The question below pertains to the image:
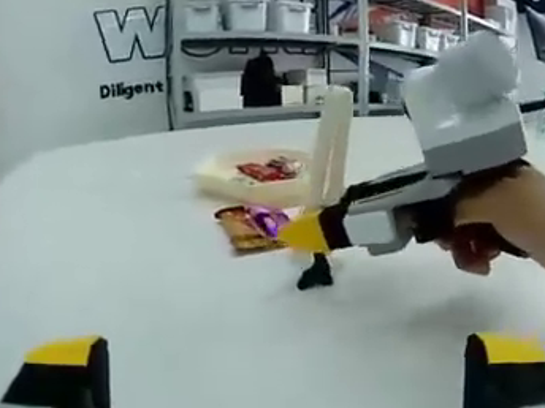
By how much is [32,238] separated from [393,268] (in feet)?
1.336

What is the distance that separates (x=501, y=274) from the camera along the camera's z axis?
24.8cm

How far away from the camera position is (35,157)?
0.837m

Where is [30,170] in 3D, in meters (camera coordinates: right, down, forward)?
(-0.615, -0.080, 0.686)

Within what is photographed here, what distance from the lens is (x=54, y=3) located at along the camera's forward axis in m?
1.783

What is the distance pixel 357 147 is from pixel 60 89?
234.8cm

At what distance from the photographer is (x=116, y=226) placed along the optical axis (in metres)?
0.370

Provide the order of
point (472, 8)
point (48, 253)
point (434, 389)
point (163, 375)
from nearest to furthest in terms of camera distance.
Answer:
1. point (434, 389)
2. point (163, 375)
3. point (48, 253)
4. point (472, 8)

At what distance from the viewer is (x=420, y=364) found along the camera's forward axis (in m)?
0.172

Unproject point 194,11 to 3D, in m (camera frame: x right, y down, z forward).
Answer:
(-0.527, -1.260, 1.902)

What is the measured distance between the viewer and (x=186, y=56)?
95.95 inches

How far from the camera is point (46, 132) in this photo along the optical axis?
2.109 metres

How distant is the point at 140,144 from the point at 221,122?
1698mm

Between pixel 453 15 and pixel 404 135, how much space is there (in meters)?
3.083

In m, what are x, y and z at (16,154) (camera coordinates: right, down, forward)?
(-1.991, -0.365, 2.019)

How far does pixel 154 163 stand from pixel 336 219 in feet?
1.783

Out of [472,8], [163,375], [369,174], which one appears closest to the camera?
[163,375]

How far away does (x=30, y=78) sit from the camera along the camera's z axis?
1.902 metres

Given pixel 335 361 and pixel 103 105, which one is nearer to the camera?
pixel 335 361

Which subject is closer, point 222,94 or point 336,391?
point 336,391

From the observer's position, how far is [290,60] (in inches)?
109.57

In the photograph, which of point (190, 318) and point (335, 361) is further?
point (190, 318)

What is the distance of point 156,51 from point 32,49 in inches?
40.16
